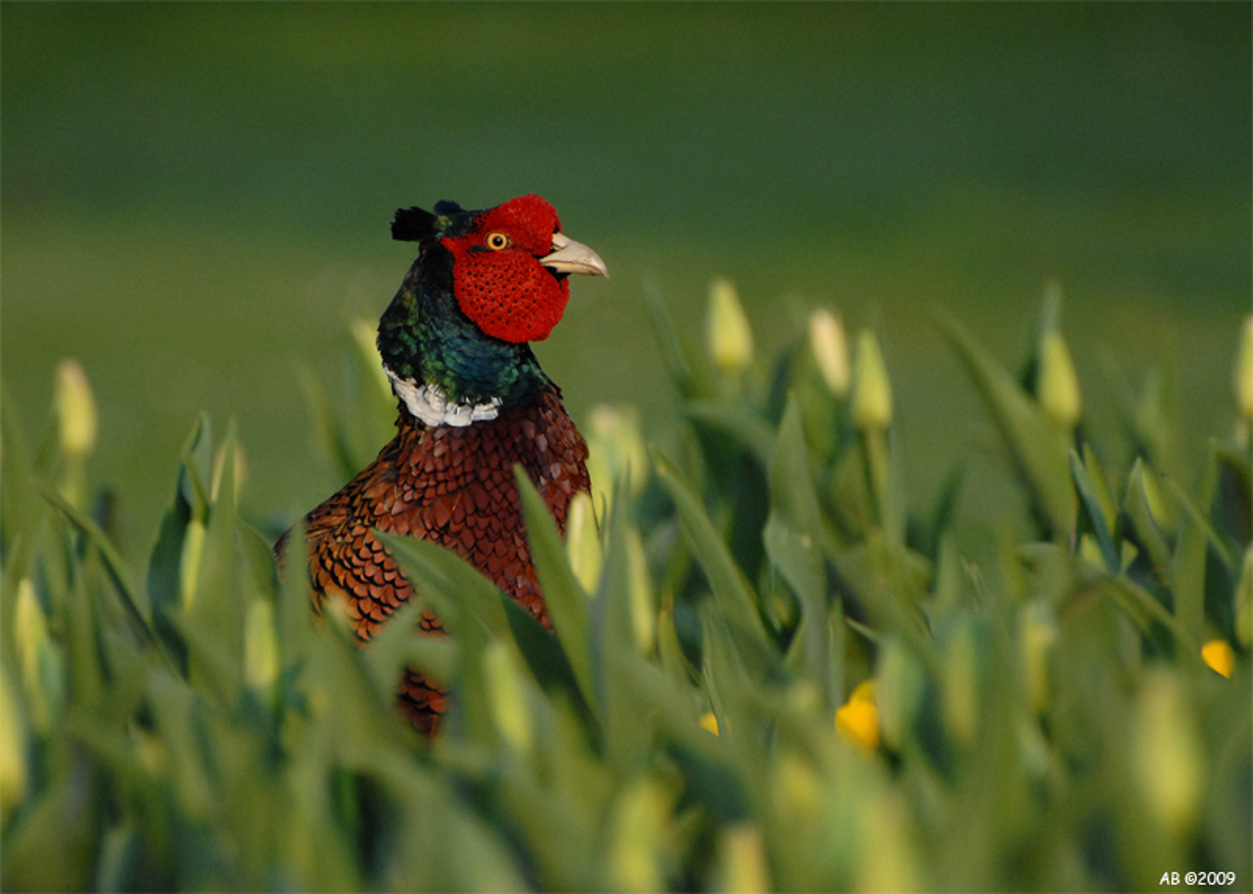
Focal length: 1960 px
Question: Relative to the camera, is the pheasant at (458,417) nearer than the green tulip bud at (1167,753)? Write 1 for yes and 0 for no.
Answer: 0

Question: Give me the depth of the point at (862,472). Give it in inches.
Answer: approximately 39.5 inches

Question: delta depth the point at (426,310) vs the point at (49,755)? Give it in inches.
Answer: approximately 7.6 inches

